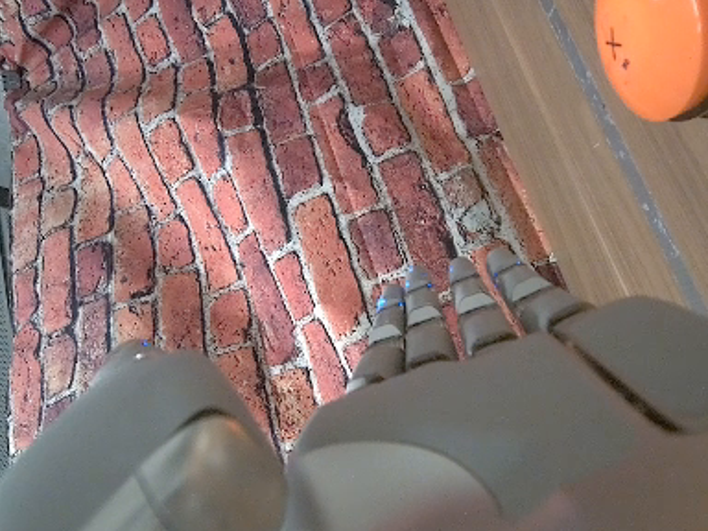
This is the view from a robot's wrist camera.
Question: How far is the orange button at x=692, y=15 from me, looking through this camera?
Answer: 5.6 inches

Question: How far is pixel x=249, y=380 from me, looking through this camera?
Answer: 23.2 inches

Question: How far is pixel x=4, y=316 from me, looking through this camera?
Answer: 52.0 inches

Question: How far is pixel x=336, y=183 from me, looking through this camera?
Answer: 23.2 inches

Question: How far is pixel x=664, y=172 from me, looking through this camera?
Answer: 9.8 inches

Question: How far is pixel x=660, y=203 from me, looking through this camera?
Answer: 10.4 inches

